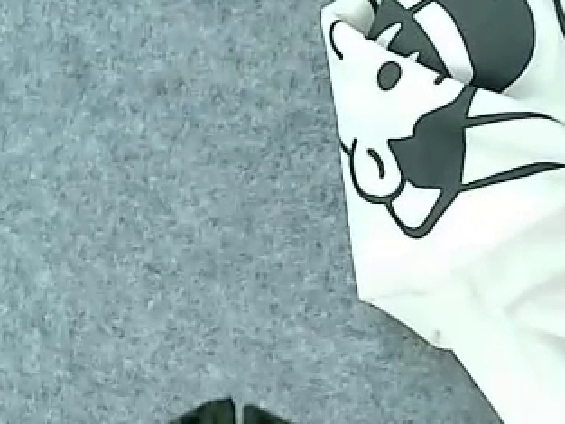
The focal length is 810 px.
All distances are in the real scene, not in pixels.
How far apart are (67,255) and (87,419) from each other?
73 millimetres

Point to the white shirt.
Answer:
[556,157]

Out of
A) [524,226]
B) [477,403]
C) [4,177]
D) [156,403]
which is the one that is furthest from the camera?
[4,177]

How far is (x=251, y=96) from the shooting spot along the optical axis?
334mm

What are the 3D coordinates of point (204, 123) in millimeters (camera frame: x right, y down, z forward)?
(-32, -36, 341)

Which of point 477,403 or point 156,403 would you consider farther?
point 156,403

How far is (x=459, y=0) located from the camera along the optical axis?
0.865 ft

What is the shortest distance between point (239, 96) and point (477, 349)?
0.463 ft

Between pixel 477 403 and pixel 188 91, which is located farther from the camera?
pixel 188 91

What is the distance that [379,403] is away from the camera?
300 millimetres

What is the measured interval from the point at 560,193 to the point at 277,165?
0.124 metres

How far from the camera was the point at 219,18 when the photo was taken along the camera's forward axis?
1.125 ft

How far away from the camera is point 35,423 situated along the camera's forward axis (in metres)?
0.357

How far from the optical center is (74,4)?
14.63 inches

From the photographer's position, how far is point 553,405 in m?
0.252

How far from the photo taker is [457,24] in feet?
0.865

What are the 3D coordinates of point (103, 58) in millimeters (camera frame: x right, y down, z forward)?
(-78, -66, 363)

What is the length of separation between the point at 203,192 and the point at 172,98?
43mm
